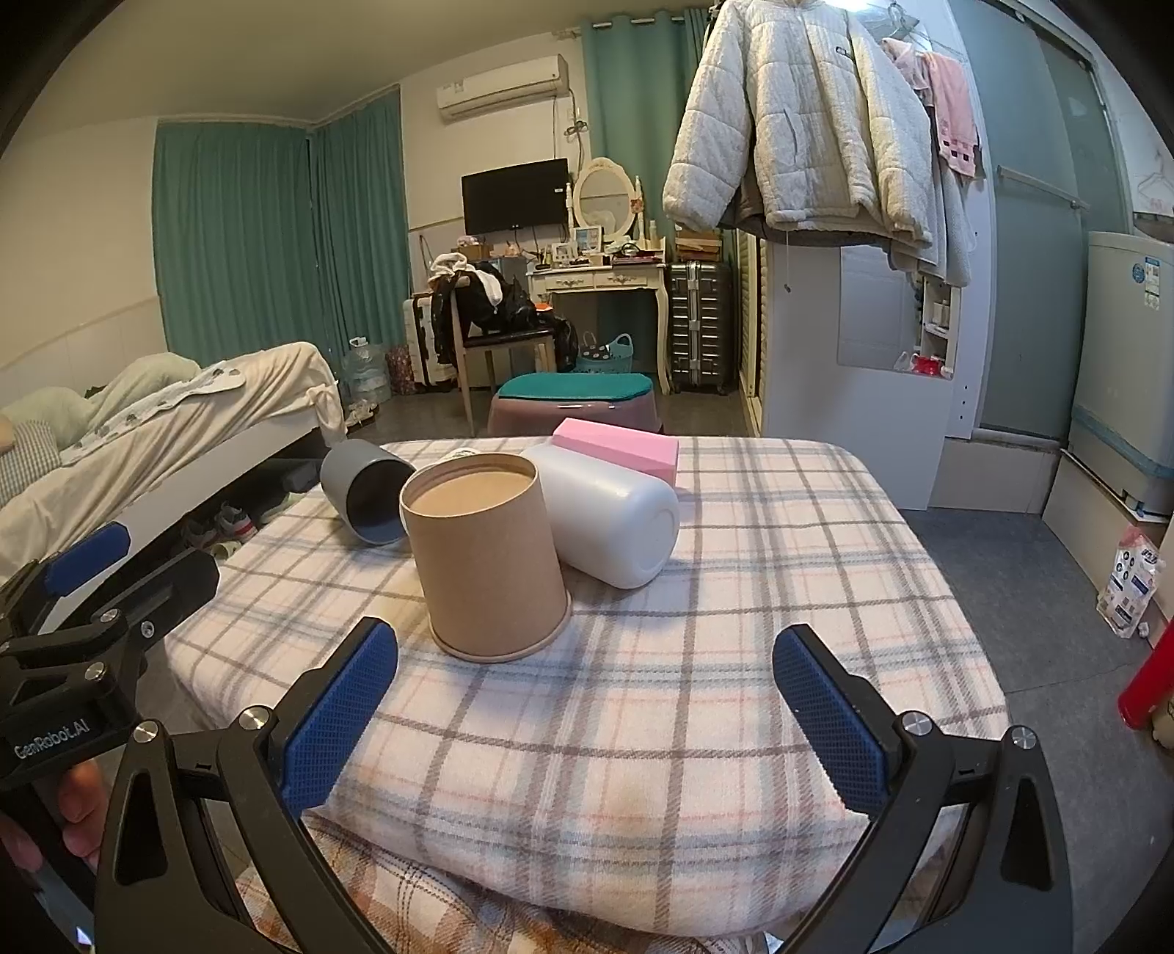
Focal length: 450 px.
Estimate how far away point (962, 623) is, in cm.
19.7
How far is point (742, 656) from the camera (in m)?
0.215
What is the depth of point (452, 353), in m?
1.932
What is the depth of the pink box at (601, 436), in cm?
36.4
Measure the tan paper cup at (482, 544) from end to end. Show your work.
True size ~ 11.5 cm
Endpoints: (460, 458), (512, 658)
Size in the image = sqrt((512 - 460)**2 + (658 - 458)**2) = 207 px
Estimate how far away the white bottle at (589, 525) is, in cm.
26.2
